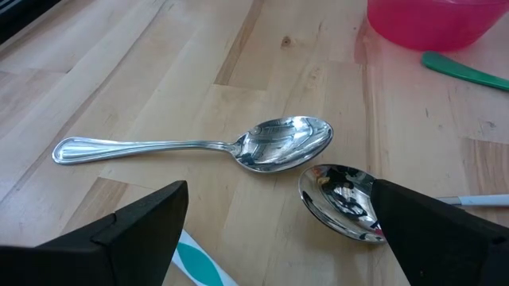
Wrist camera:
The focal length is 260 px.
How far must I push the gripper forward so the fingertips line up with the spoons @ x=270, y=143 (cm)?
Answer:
Something like 5.0cm.
